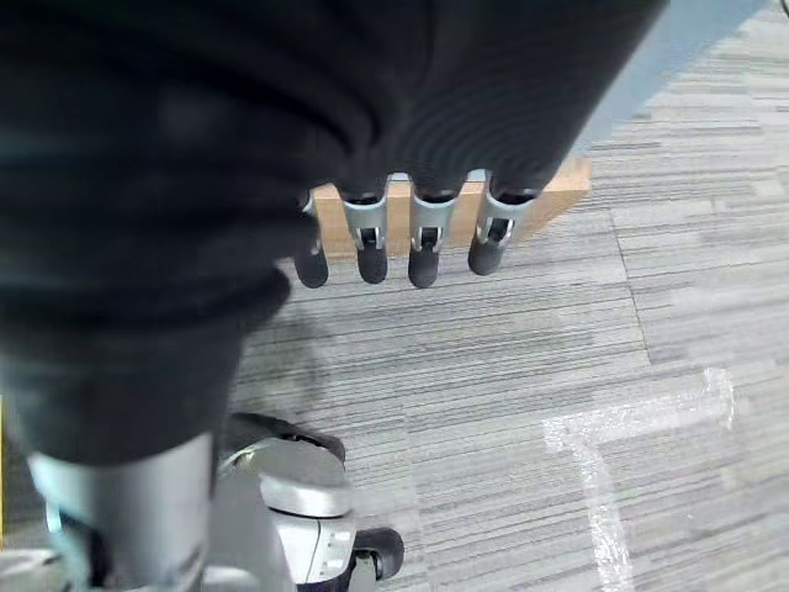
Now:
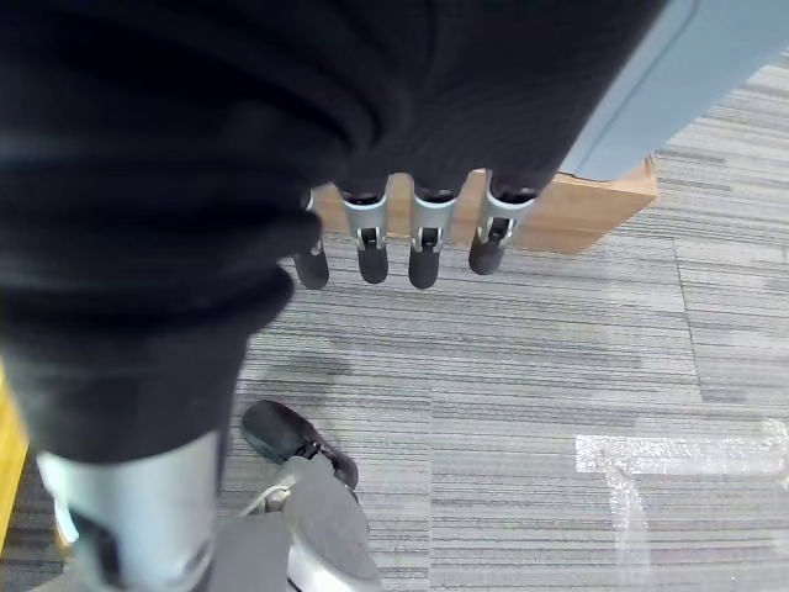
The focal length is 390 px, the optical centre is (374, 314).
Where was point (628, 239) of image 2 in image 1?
[568, 217]
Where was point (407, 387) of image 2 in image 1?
[379, 409]
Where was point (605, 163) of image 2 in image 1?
hidden
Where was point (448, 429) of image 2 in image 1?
[424, 441]
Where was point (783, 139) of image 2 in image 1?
[706, 83]
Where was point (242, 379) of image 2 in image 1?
hidden
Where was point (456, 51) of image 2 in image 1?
on the gripper
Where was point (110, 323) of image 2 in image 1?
on the gripper
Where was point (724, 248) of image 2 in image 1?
[658, 209]
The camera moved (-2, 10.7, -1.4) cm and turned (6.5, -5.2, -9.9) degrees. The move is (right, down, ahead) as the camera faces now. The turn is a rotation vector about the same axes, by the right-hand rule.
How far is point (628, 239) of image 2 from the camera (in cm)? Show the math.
Same point in image 1: (568, 217)
Lens distortion: small
Corrected for the turn = (568, 217) rotated by (-6.5, 5.2, 9.9) degrees = (621, 298)
Shift in y = 298 - 239 = 59 px
Pixels from centre = 298 - 314 = -16 px
Depth = (focal length * move down - pixels from centre * move ahead) / shift = (390 * 10.7 - (-16) * (-1.4)) / 59 = (4173 - 22.4) / 59 = 4150.6 / 59 = 70.3 cm
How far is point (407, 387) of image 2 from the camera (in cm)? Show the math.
Same point in image 1: (379, 409)
Lens distortion: small
Corrected for the turn = (379, 409) rotated by (-6.5, 5.2, 9.9) degrees = (394, 460)
Shift in y = 460 - 387 = 73 px
Pixels from centre = 460 - 314 = 146 px
Depth = (focal length * move down - pixels from centre * move ahead) / shift = (390 * 10.7 - 146 * (-1.4)) / 73 = (4173 - (-204.4)) / 73 = 4377.4 / 73 = 60.0 cm
